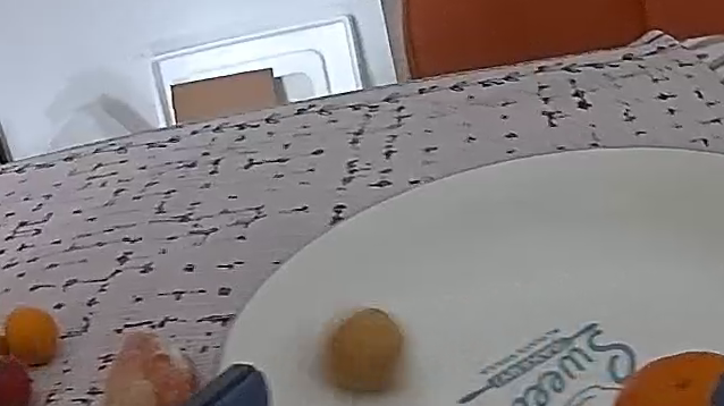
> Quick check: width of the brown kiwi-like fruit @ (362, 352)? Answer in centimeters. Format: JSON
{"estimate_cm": 2.5}
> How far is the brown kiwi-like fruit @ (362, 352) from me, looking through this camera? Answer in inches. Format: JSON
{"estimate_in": 10.2}
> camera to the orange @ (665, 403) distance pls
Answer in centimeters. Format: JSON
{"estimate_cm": 19.3}
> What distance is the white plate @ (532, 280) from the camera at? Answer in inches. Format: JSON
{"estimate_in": 12.2}
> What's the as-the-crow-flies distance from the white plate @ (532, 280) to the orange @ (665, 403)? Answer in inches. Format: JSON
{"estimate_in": 4.7}
